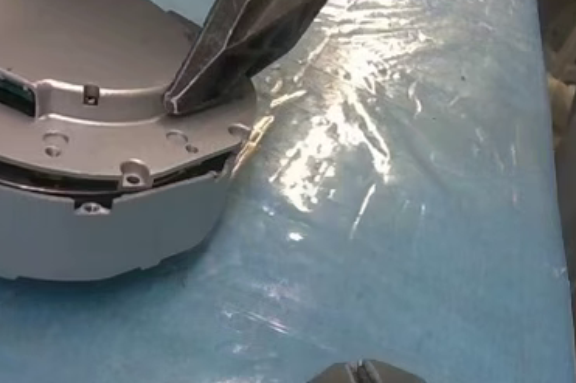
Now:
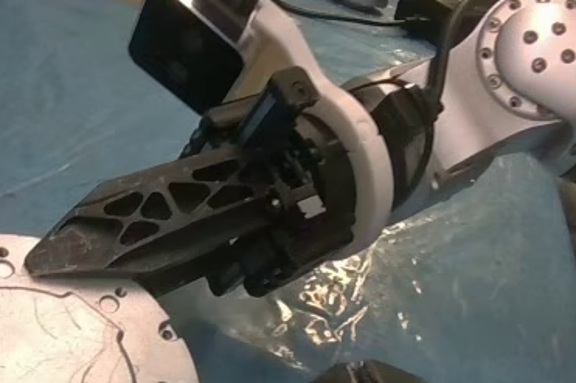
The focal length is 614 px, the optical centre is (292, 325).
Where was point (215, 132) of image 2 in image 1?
out of view
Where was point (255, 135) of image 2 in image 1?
out of view
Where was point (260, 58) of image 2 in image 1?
out of view
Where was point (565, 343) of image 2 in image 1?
[524, 150]
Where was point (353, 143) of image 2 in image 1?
out of view
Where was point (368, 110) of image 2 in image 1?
out of view
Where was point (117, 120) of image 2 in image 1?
out of view
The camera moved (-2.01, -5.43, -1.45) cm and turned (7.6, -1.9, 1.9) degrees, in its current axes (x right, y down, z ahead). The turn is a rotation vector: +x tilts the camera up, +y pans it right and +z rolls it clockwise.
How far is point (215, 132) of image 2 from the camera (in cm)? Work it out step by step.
Same point in image 1: out of view, so can't triangulate
Depth ≈ 19.1 cm
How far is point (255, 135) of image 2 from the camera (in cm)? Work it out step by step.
Same point in image 1: out of view, so can't triangulate
Depth ≈ 18.1 cm
